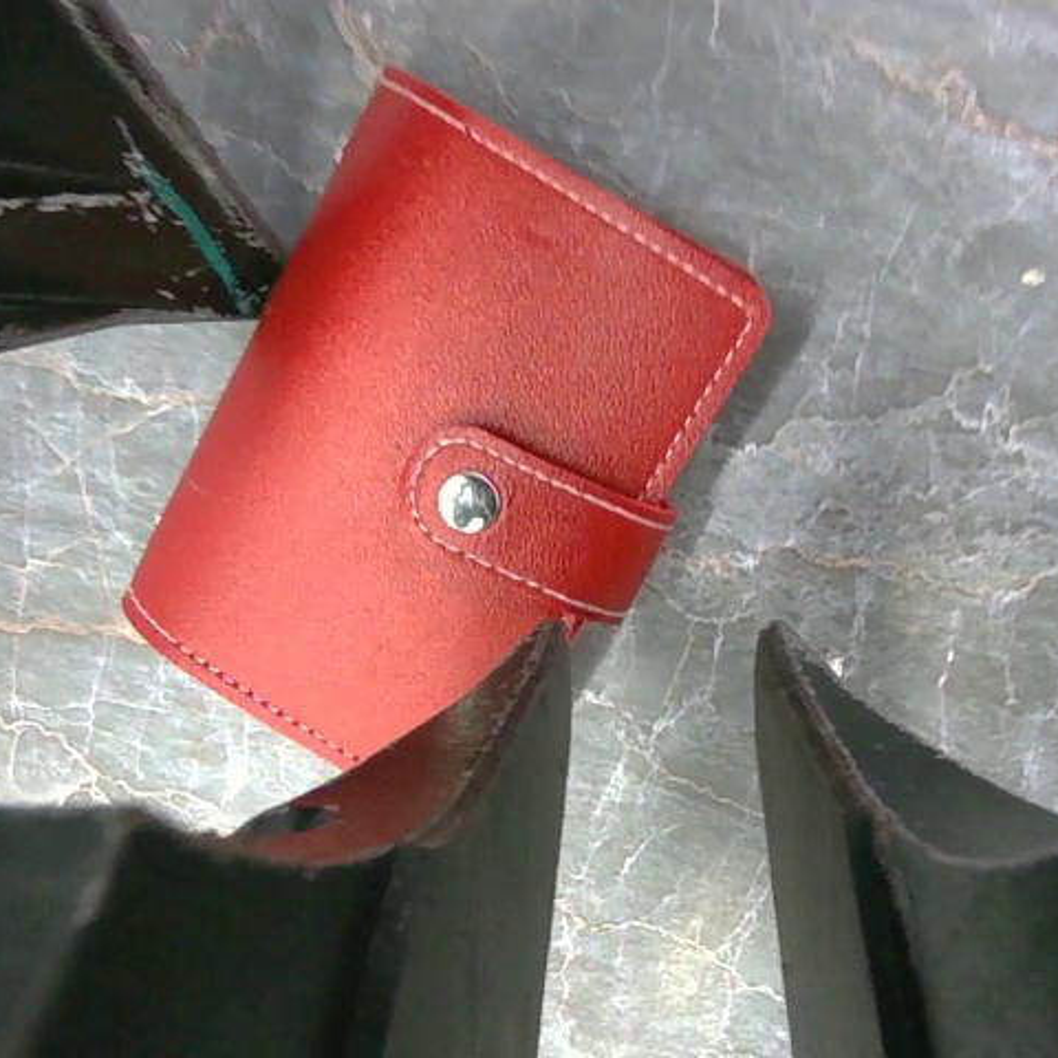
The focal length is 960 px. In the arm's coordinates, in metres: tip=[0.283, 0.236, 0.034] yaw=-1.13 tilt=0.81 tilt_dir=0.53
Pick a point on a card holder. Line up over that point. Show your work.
Card holder: at (503, 342)
Where the gripper would land: (677, 613)
Error right in the image: about -0.024 m
Error up in the image: about 0.047 m
Image right, in the arm's axes = (cos(yaw), sin(yaw)) = (cos(-1.13), sin(-1.13)) = (0.427, -0.904)
Image up, in the arm's axes = (-sin(yaw), cos(yaw)) = (0.904, 0.427)
Move = error right * image right + error up * image up = -0.024 * (0.427, -0.904) + 0.047 * (0.904, 0.427) = (0.032, 0.042) m
Goal = tip + move = (0.283, 0.236) + (0.032, 0.042) = (0.315, 0.278) m
Distance to move = sqrt(0.032^2 + 0.042^2) = 0.053 m
Already lined up (within 0.02 m)? 0.053 >= 0.02, so no
